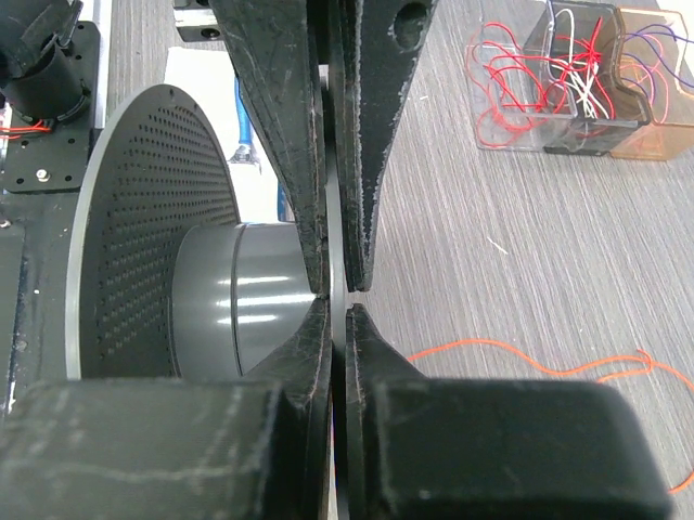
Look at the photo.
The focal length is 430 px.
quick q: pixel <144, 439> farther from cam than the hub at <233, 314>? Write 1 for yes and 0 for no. 0
